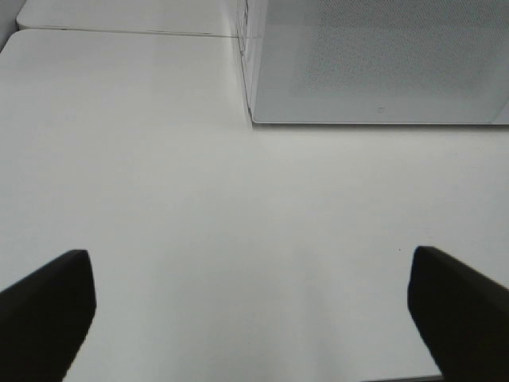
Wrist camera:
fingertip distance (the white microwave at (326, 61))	36.3 centimetres
